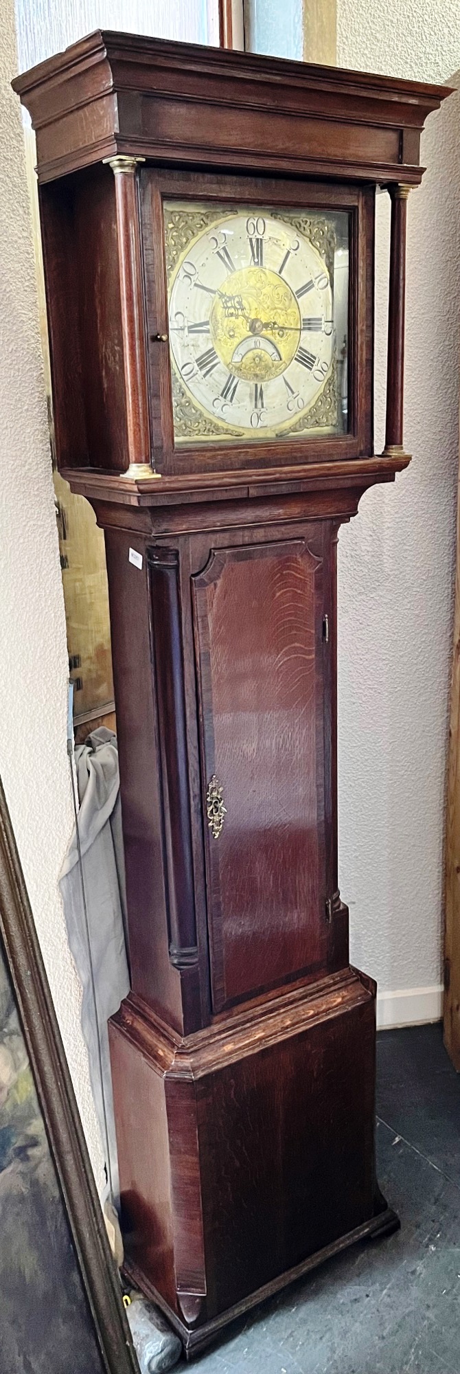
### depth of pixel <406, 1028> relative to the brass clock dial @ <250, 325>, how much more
around 1.14 meters

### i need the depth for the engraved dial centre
around 2.23 meters

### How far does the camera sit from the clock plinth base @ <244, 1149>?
around 2.52 meters

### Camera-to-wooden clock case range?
around 2.36 meters

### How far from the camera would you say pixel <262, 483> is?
around 2.27 meters

